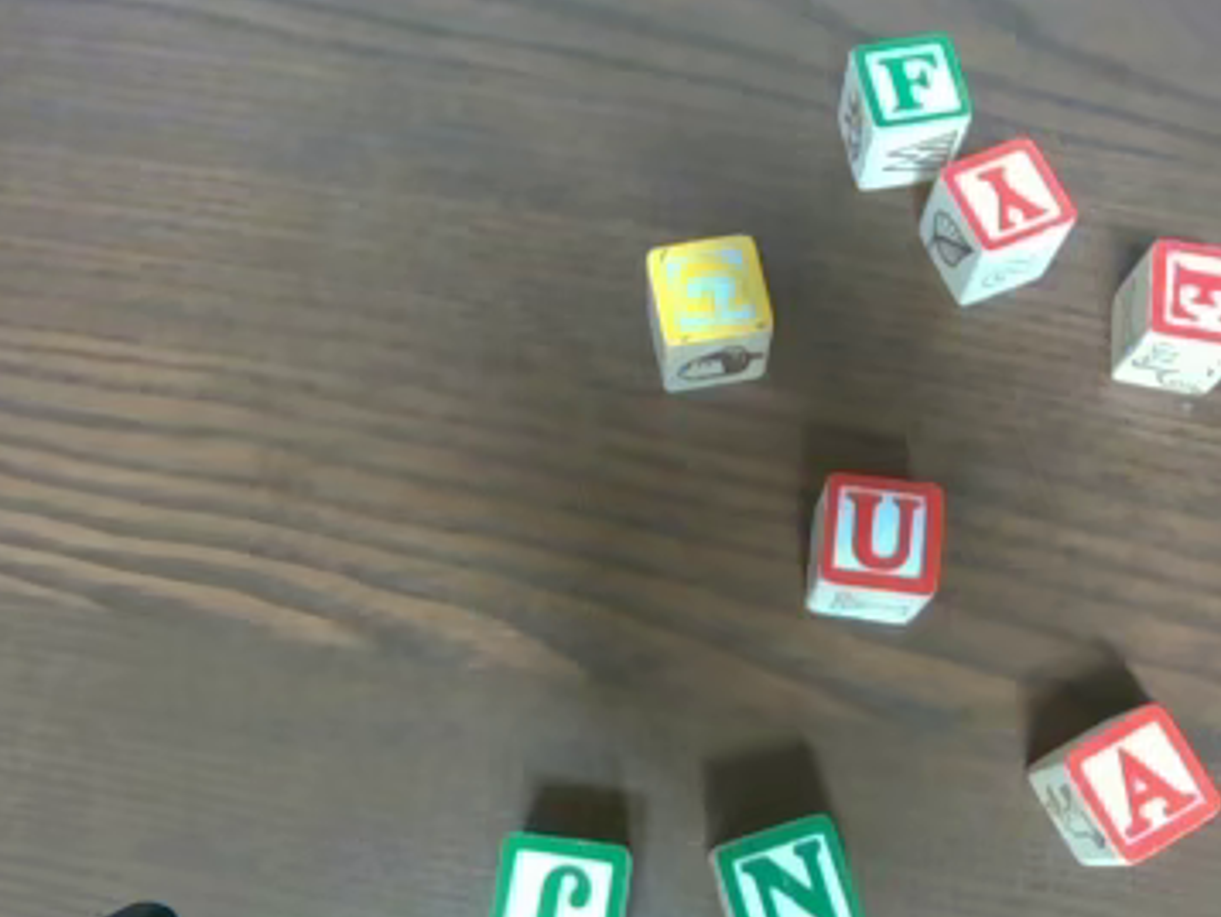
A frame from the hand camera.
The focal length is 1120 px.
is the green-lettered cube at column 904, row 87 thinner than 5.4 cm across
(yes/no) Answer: Yes.
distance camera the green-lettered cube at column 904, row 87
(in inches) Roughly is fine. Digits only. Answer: 13
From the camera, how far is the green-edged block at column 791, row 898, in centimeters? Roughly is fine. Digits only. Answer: 26
